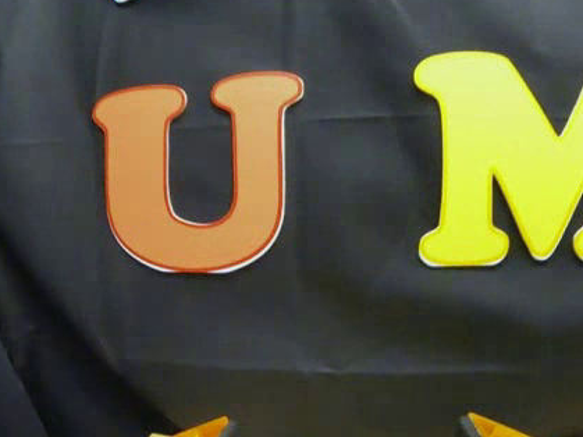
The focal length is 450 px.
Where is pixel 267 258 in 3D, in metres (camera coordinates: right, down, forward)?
(-0.031, 0.057, 0.565)

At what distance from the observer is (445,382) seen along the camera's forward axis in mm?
517

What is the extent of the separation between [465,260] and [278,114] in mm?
309

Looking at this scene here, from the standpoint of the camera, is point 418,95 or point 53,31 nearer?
point 418,95

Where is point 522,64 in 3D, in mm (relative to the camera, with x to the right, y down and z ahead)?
(274, -222, 465)

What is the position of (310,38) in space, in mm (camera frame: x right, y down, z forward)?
(18, -268, 540)

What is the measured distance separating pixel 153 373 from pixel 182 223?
0.262 metres

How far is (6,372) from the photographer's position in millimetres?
619

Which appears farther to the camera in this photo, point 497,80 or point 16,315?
point 16,315

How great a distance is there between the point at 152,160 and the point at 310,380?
0.403 metres

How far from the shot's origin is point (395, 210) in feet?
1.710

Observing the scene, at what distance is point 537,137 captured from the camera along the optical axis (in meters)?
0.465

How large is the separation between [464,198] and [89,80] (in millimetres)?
585

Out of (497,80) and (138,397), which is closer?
(497,80)

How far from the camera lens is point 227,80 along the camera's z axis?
1.871 ft

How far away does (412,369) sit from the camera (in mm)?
527

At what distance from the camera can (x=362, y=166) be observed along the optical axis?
530 mm

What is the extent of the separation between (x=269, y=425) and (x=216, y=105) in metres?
0.518

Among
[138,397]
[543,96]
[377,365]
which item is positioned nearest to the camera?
[543,96]

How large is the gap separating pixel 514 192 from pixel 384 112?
0.627ft

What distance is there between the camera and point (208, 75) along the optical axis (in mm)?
578

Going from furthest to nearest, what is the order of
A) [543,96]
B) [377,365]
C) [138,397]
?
[138,397], [377,365], [543,96]

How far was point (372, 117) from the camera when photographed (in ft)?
1.719
